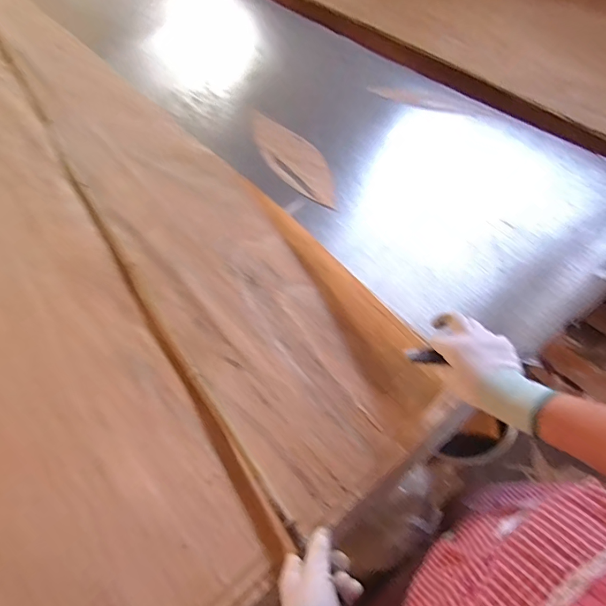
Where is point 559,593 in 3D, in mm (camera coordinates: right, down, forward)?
(148, 168, 242)

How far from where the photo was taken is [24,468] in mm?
588

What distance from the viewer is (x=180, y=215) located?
827mm

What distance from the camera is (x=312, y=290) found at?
2.338 ft

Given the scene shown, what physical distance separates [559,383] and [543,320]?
3.040 feet

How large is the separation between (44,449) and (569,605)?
637 mm

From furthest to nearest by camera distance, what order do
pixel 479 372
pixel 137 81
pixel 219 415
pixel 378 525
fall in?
pixel 137 81 > pixel 378 525 > pixel 219 415 > pixel 479 372

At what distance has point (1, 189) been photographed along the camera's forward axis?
2.981 feet

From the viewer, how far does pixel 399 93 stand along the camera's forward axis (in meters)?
1.059

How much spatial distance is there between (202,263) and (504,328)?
0.527m

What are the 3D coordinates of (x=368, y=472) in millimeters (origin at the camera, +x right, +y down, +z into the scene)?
(88, 229, 566)

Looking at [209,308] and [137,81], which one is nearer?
[209,308]

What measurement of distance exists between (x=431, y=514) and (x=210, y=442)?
0.412m

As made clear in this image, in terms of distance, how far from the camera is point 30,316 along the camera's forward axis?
0.712 meters

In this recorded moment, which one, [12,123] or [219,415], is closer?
[219,415]

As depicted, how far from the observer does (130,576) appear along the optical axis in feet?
1.661

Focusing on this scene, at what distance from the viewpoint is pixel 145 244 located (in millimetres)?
779

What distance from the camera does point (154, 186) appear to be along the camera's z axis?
2.906ft

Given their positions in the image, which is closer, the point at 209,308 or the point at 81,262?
the point at 209,308

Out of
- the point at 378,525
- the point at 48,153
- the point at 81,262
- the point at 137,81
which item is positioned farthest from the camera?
the point at 137,81

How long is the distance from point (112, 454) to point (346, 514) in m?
0.330

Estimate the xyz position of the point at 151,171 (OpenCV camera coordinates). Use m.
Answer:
(-0.333, -0.289, 0.922)

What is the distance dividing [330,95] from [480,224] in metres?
0.517
